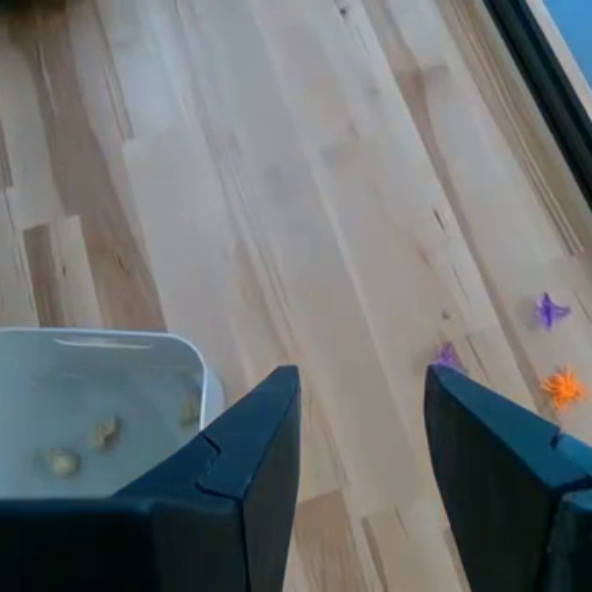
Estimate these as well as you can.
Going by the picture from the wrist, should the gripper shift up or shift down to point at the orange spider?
In the picture, down.

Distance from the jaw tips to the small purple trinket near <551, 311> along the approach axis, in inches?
Close to 10 in.

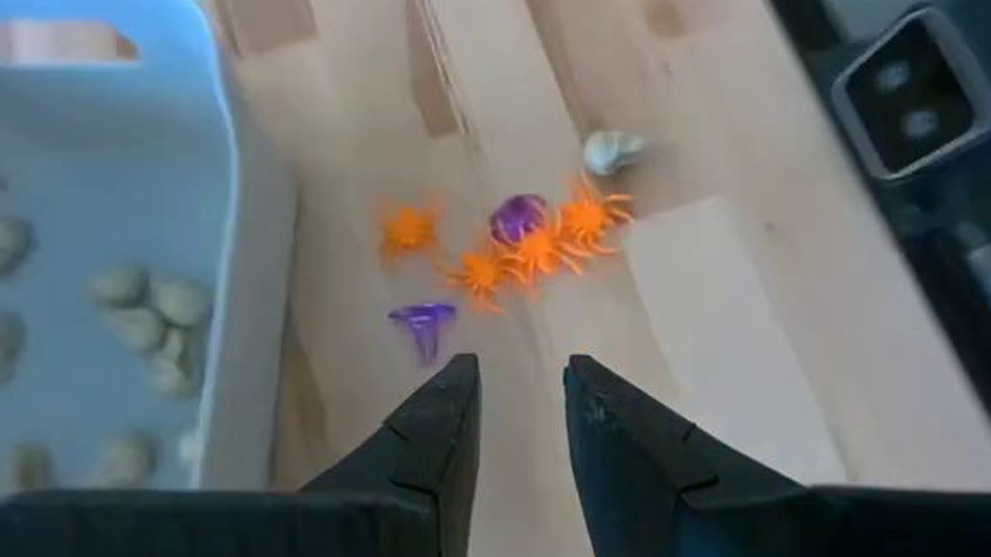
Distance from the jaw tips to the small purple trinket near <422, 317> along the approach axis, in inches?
Close to 4 in.

